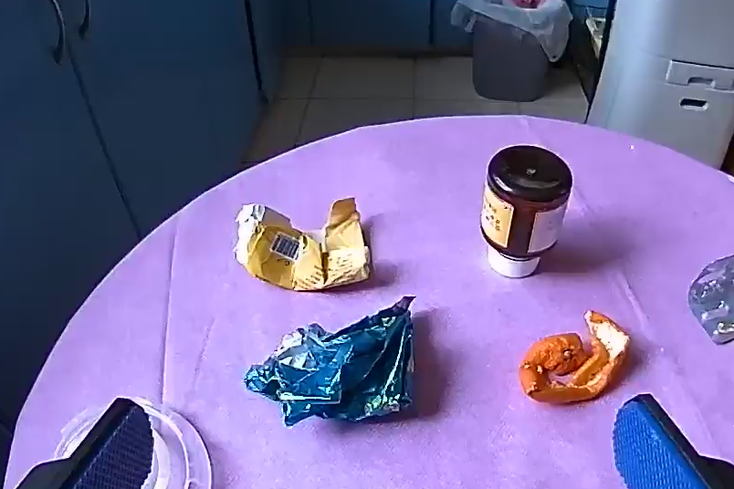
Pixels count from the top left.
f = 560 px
Could you check if the crumpled blue foil wrapper @ (338,364) is to the left or right of the orange peel in this image?
A) right B) left
B

Is the dark jar thinner than 30 mm in width?
A) Yes B) No
B

Should the dark jar be moved right or left so that it lands in the horizontal middle of the photo?
A) left B) right
A

which way does the grey trash bin @ (511,36) need to move to get to the yellow wrapper @ (301,250)? left or right?
A) left B) right
A

If the gripper picked up the grey trash bin @ (511,36), would it bring it closer to the camera or farther from the camera to place it at the yellow wrapper @ (301,250)?
A) closer B) farther
A

Direction in the image for moving the grey trash bin @ (511,36) to the yellow wrapper @ (301,250)? Pick up or down.
A) up B) down
B

